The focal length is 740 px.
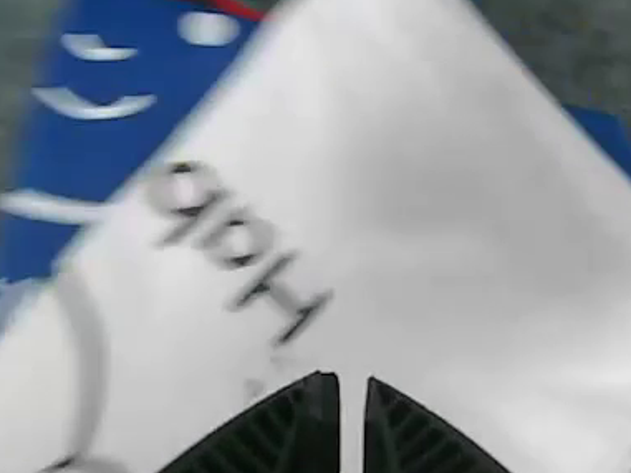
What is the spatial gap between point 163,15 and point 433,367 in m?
0.10

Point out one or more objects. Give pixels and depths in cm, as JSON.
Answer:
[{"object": "white shirt", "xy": [393, 205], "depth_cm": 18.0}]

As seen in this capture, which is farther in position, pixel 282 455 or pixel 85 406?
pixel 85 406

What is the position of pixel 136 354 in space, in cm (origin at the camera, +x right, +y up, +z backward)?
(-3.9, -2.6, -16.8)

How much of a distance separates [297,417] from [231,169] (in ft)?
0.24

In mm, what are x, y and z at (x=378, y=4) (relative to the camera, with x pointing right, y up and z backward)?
(15, 54, -178)

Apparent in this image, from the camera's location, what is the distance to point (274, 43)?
0.18 metres

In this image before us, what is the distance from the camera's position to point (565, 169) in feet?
0.59

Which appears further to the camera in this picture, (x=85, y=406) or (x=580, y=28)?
(x=580, y=28)

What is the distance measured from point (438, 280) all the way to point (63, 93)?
0.10 m

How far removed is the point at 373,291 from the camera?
0.18m

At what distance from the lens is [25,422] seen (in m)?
0.16

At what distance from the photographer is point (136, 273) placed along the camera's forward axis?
0.17 m

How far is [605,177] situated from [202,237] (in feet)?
0.32

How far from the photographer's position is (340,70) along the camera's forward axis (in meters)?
0.18

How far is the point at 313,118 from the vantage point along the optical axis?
17.7 centimetres

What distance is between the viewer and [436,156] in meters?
0.18

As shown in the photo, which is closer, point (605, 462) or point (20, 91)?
point (605, 462)
